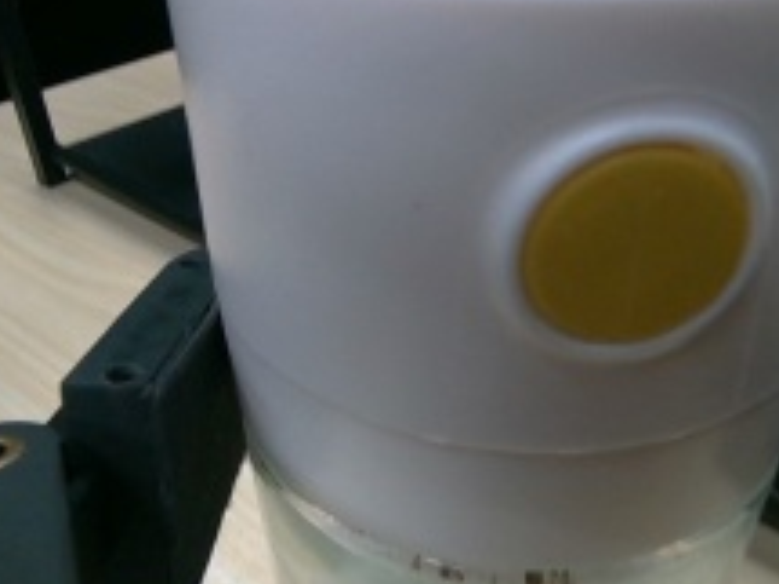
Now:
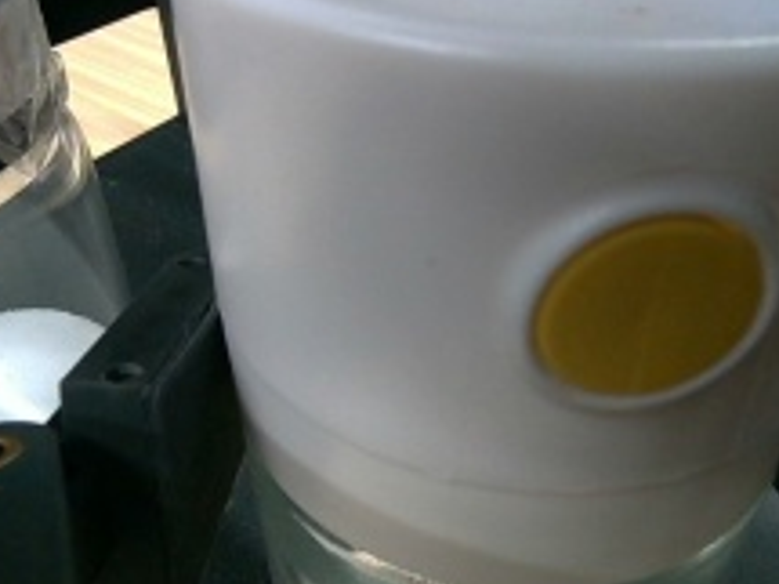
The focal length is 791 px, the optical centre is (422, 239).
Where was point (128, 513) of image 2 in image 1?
on the gripper
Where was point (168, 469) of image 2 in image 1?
on the gripper
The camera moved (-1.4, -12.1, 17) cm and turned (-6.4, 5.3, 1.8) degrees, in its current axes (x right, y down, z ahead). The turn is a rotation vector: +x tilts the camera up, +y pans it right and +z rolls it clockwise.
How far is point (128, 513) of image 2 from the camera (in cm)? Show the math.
Match in image 1: it moves with the camera, so can't triangulate
Depth ≈ 6.4 cm
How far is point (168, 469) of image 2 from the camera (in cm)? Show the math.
Match in image 1: it moves with the camera, so can't triangulate
Depth ≈ 6.4 cm
